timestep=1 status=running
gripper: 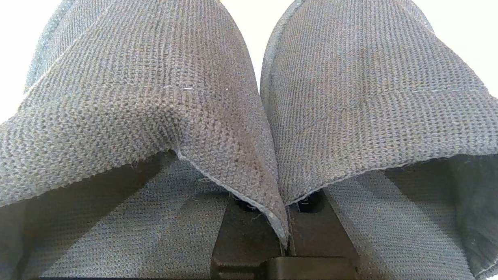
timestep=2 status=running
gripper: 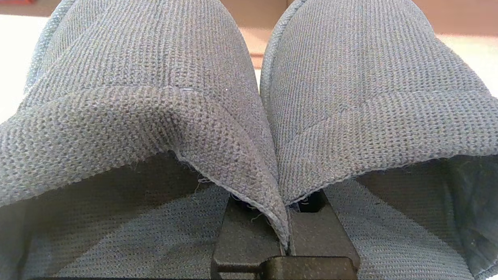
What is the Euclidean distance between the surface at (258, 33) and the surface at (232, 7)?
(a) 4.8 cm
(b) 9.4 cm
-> (b) 9.4 cm
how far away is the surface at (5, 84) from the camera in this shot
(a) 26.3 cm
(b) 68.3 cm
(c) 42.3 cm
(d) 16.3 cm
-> (b) 68.3 cm
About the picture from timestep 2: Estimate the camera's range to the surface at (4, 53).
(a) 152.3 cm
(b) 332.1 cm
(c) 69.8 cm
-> (c) 69.8 cm
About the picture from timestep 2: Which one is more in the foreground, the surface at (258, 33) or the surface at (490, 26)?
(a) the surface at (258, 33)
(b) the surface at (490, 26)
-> (a) the surface at (258, 33)
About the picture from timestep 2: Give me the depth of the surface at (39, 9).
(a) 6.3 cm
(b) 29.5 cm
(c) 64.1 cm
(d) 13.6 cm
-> (c) 64.1 cm
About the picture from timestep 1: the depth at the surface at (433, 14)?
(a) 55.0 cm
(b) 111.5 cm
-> (a) 55.0 cm
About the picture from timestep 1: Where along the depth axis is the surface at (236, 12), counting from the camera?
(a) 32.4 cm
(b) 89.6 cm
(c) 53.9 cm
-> (c) 53.9 cm
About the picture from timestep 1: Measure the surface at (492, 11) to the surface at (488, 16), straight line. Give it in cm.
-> 1.1 cm
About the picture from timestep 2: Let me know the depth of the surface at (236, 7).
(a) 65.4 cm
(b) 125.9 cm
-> (a) 65.4 cm
